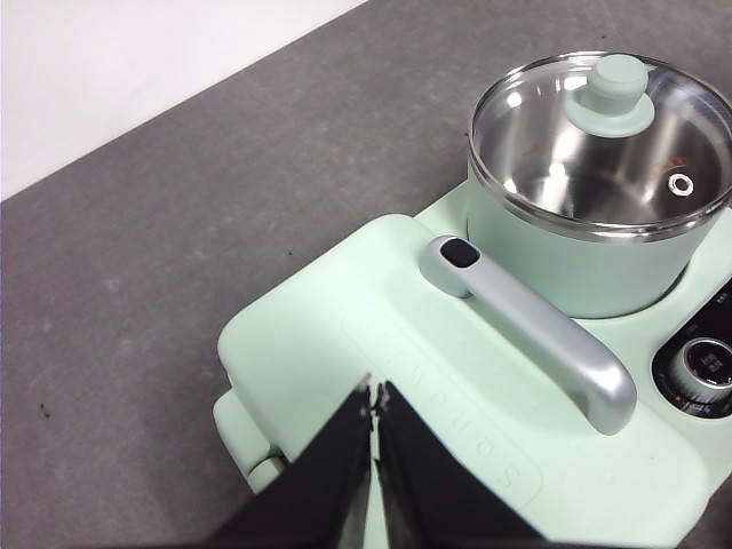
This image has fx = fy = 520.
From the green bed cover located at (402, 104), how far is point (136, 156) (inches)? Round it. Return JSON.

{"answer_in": null}

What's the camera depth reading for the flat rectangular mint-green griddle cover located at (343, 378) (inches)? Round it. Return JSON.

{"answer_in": 12}

